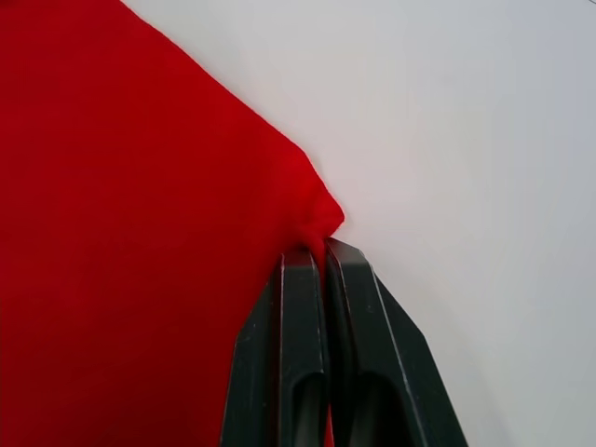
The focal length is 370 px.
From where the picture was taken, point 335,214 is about 10.2 cm away.
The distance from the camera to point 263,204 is 9.9 cm.
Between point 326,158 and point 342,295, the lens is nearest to point 342,295.
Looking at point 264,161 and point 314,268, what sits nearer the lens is point 314,268.
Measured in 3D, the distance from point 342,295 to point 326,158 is 5.3 cm.
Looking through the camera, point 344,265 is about 7.3 cm away.
